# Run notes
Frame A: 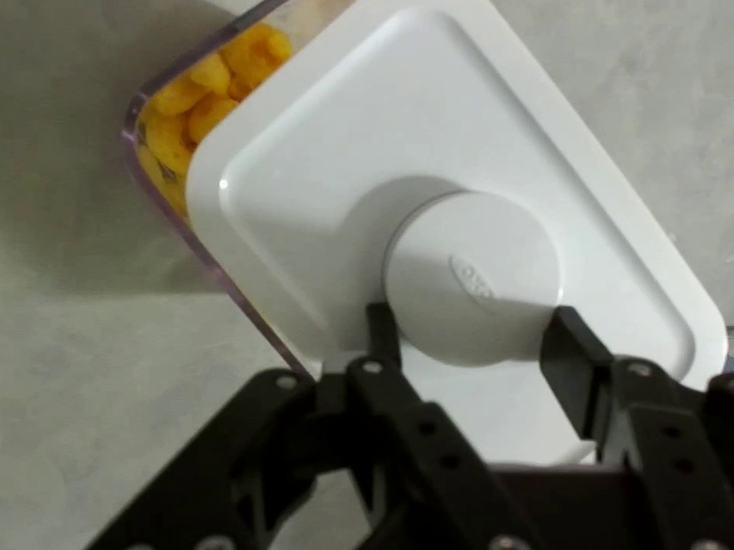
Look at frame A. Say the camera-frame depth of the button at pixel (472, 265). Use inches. roughly 6.4 inches
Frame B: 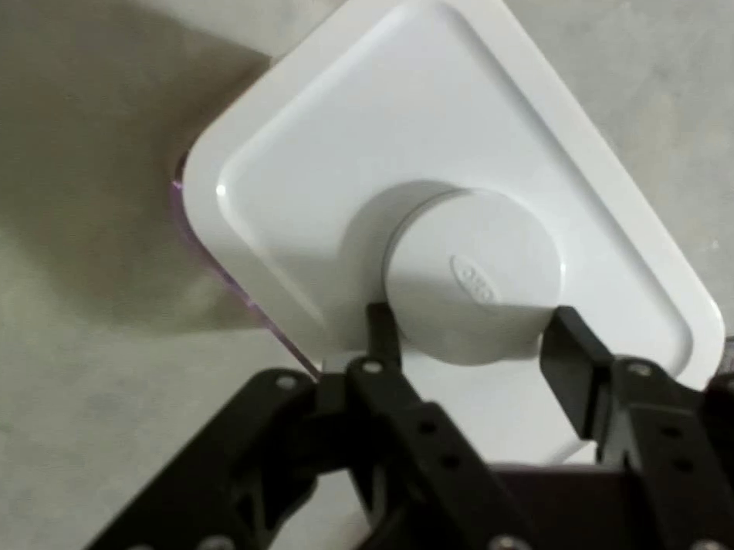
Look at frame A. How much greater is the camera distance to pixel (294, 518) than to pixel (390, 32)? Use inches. roughly 10.5 inches
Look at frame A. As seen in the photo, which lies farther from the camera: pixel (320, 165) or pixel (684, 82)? pixel (684, 82)
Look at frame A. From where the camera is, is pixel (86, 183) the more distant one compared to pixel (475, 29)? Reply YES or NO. YES
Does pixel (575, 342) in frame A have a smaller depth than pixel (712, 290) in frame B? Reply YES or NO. YES
